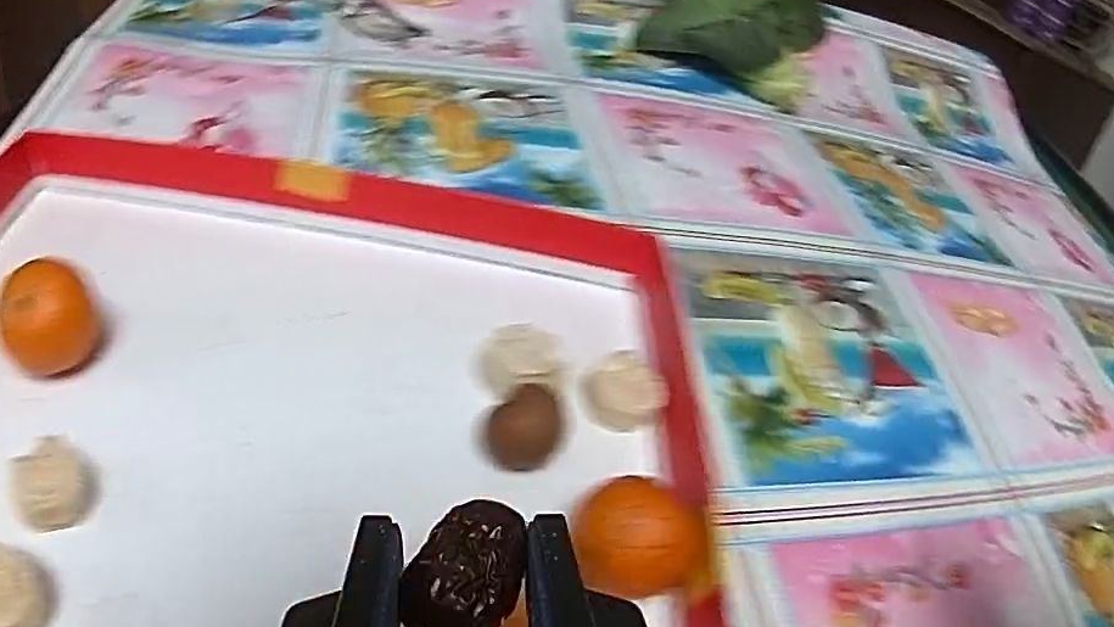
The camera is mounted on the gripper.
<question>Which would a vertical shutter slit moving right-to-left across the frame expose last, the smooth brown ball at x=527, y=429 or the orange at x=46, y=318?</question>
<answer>the orange</answer>
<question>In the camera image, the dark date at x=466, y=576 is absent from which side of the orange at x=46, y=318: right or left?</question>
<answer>left</answer>
